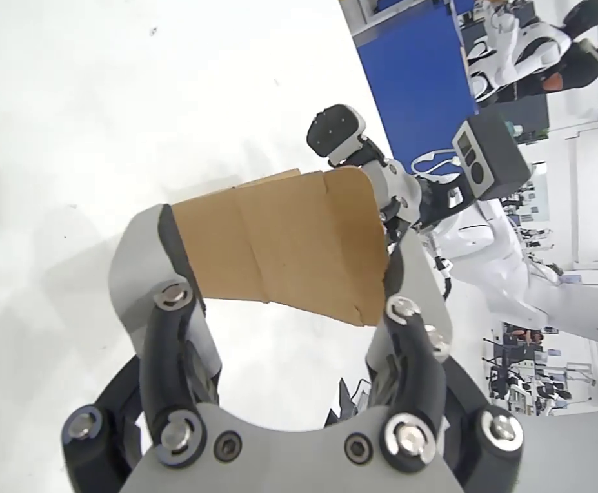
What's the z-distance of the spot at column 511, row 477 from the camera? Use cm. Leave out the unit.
6

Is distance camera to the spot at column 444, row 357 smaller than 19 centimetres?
yes

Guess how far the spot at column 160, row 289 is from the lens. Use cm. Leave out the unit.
9

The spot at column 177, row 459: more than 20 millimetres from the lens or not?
yes

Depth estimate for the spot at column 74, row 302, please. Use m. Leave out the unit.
0.19

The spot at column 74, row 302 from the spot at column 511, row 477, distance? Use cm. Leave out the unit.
22

